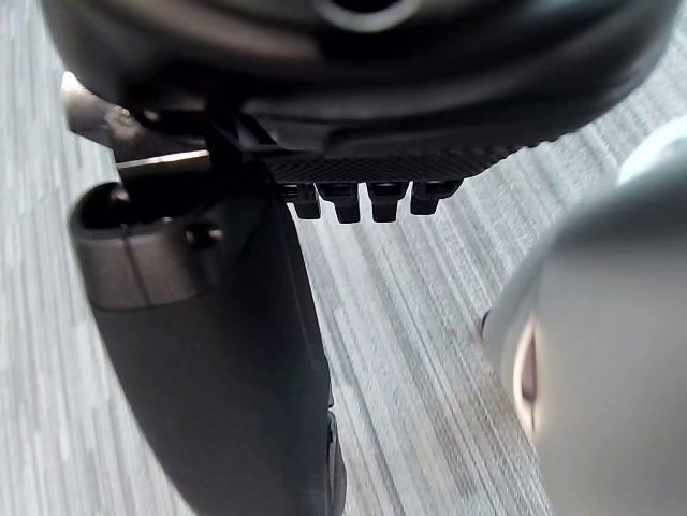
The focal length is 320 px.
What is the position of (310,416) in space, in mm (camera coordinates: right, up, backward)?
(-8, -31, -65)

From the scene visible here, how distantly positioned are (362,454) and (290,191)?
601 mm

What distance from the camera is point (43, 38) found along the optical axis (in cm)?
125.1

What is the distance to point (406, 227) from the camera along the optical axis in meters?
0.620

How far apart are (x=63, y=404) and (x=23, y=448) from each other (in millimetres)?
210

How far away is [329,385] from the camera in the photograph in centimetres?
8.3

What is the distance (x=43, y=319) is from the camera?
0.918 m

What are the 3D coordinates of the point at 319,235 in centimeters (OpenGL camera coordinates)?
(-6.6, 5.7, -67.7)

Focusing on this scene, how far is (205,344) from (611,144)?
697mm

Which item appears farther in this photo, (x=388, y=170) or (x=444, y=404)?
(x=444, y=404)

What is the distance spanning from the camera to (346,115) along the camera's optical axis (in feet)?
0.153

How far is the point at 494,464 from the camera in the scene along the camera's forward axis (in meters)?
0.504

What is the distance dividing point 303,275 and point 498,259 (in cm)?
55.2

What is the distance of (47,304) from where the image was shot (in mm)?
926

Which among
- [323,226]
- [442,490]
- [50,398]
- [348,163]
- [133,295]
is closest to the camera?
[133,295]

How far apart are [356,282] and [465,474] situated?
1.189ft

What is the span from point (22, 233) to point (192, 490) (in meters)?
1.437

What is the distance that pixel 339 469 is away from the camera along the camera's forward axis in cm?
9.8

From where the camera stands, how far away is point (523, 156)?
0.575 metres

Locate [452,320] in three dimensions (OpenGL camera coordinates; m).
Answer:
(0.177, -0.100, -0.562)

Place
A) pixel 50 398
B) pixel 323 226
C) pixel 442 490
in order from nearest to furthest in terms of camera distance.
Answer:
1. pixel 442 490
2. pixel 323 226
3. pixel 50 398

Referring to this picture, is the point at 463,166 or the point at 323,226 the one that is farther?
the point at 323,226

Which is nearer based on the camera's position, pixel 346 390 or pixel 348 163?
pixel 348 163
